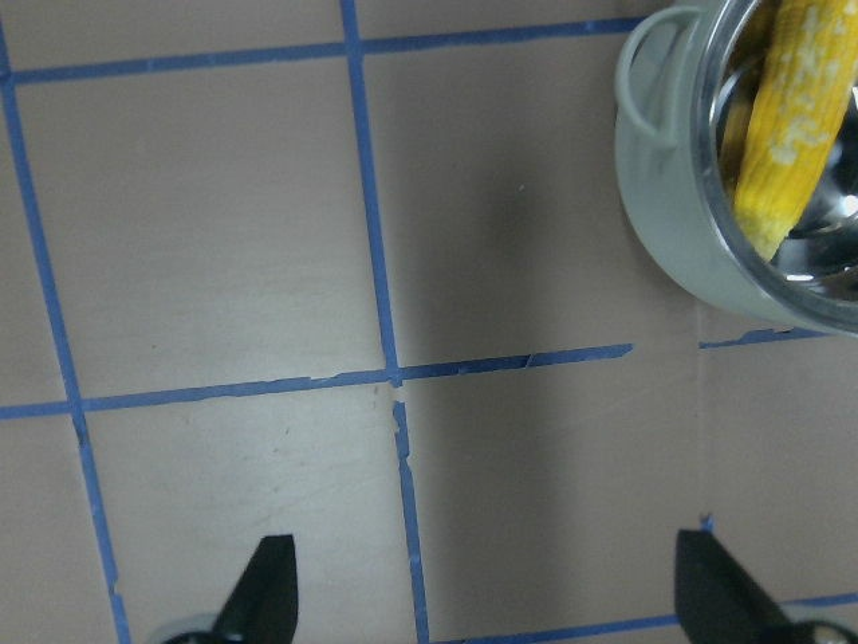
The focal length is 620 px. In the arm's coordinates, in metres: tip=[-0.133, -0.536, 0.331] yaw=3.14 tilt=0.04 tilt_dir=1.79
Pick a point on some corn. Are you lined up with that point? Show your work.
Corn: at (809, 74)
Spot straight below the gripper: (445, 338)
Error right in the picture ≈ 0.231 m
Error up in the picture ≈ 0.180 m
Picture right, in the arm's axes = (cos(yaw), sin(yaw)) = (cos(3.14), sin(3.14)) = (-1.000, 0.002)
Picture up, in the arm's axes = (-sin(yaw), cos(yaw)) = (-0.002, -1.000)
Move = error right · picture right + error up · picture up = 0.231 · (-1.000, 0.002) + 0.180 · (-0.002, -1.000) = (-0.231, -0.180) m
Goal = tip + move = (-0.133, -0.536) + (-0.231, -0.180) = (-0.364, -0.716) m
Distance to move = √((-0.231)² + (-0.180)²) = 0.293 m
Lined up (within 0.02 m)? 0.293 ≥ 0.02, so no
